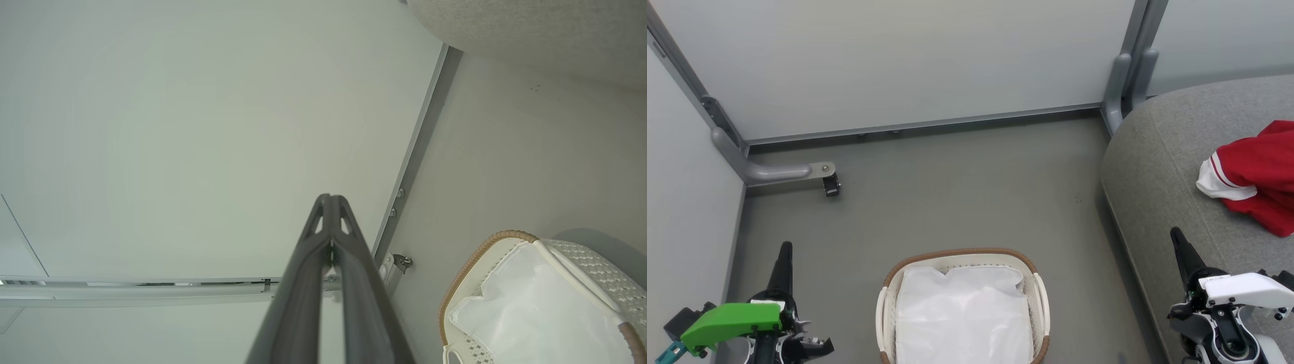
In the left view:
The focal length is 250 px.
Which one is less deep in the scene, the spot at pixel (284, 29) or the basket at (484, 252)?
the basket at (484, 252)
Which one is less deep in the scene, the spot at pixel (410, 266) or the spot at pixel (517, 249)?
the spot at pixel (517, 249)
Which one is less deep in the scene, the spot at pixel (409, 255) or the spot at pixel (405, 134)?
the spot at pixel (405, 134)
